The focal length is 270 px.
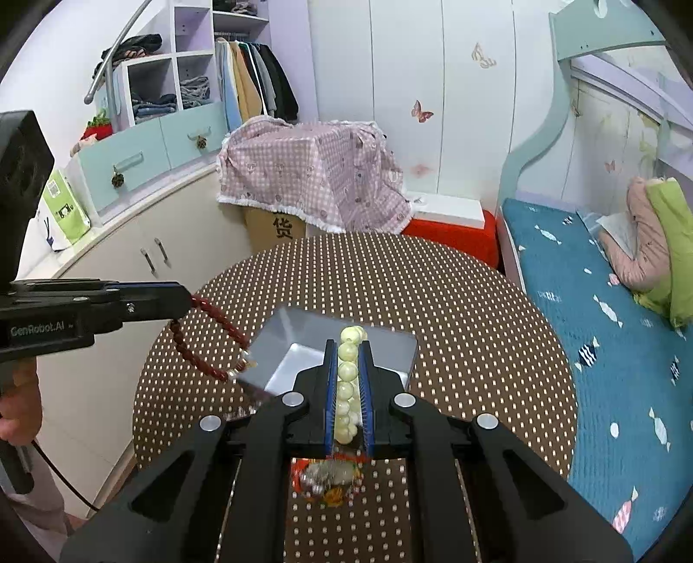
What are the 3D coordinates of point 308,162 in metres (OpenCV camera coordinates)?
(-0.133, -0.426, 0.881)

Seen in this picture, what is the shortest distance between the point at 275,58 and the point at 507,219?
1539mm

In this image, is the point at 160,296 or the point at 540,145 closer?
the point at 160,296

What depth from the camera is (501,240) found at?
120.7 centimetres

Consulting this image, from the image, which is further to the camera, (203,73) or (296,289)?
(203,73)

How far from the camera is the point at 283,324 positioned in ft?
0.826

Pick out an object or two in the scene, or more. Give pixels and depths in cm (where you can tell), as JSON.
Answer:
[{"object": "pale cream bead bracelet", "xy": [347, 381]}, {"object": "pink checked cloth", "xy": [312, 173], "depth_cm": 89.2}, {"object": "grey open box", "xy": [390, 342], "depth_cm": 22.4}, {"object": "blue bed", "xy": [607, 312]}]

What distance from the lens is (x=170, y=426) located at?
0.218 m

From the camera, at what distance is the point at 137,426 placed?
209 mm

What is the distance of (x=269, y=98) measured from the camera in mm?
1138

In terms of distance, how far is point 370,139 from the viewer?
114.0 centimetres

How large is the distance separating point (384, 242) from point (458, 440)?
1.427 ft

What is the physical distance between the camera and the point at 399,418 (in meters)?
0.072

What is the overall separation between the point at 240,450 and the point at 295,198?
1.031 m

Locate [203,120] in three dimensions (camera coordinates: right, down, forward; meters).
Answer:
(-0.631, -0.716, 0.902)

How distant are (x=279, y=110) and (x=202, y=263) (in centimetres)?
92.2

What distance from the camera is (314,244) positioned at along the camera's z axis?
490 mm

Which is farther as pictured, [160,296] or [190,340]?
[190,340]
